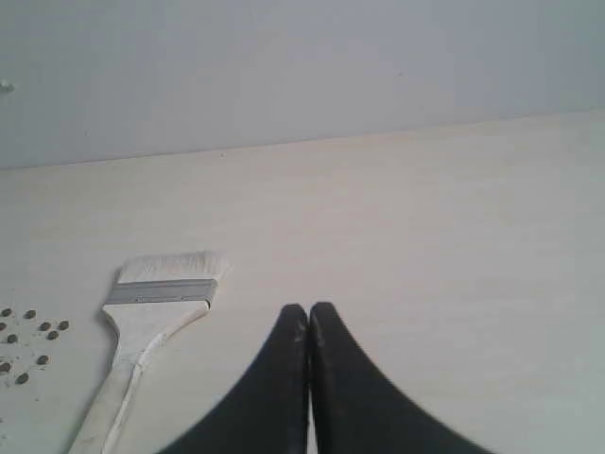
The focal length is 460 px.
How far off is pixel (419, 428) from pixel (499, 224)? Report lengths in centimetres. A rough figure will do. Digits only.
Answer:
44
please estimate depth for the paint brush at (151, 312)
Report lengths in centimetres. A rough figure will do. Digits only.
Answer:
40
What distance is pixel (226, 189) from the camera at? Report lengths in centimetres. A rough figure will do. Digits only.
Answer:
58
Farther one, pixel (512, 143) or pixel (499, 224)?
Answer:
pixel (512, 143)
Which is further off, pixel (108, 399) or pixel (419, 428)?
Answer:
pixel (108, 399)
Distance of pixel (554, 31) from the lens? Report lengths in centimetres. A rough figure will do. Digits only.
Answer:
59
Please compute the straight-line distance between the paint brush at (151, 312) and pixel (226, 189). Report lengths in centimetres. A rough figure will do. Digits only.
Answer:
21
